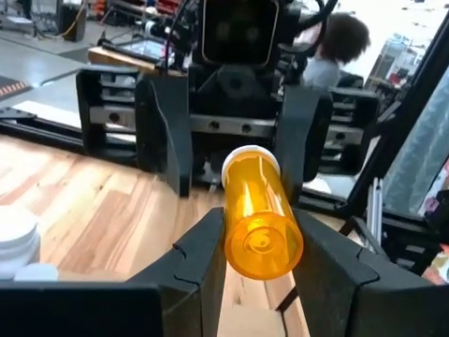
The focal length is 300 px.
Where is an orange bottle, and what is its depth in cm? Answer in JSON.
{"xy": [259, 220], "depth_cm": 8.6}
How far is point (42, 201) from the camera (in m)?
0.434
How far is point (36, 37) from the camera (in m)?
4.675
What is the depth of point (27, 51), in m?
4.060
